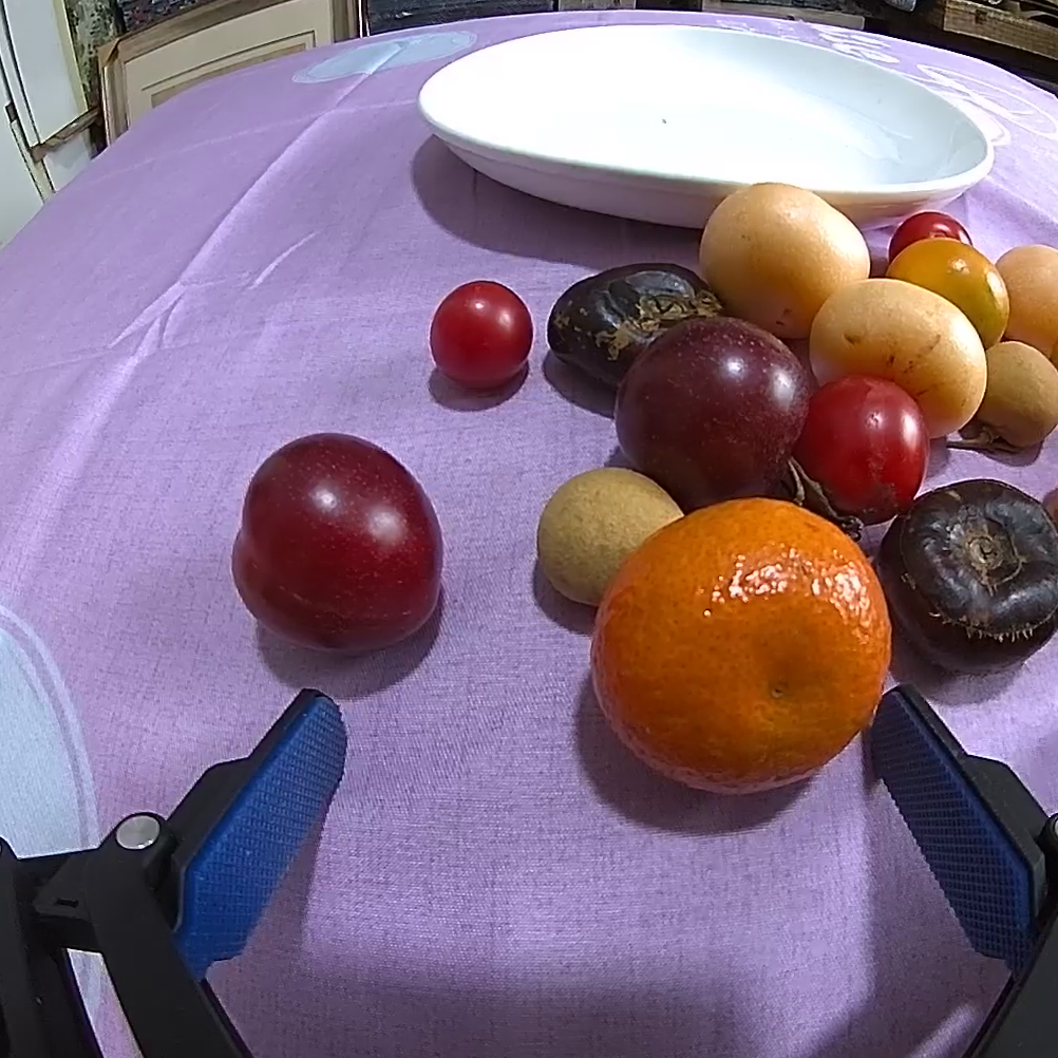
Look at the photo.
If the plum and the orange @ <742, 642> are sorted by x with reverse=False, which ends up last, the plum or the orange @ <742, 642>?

the orange

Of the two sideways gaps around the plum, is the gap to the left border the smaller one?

yes

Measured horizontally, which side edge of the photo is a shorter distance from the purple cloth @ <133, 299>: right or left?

left

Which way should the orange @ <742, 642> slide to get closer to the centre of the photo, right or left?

left

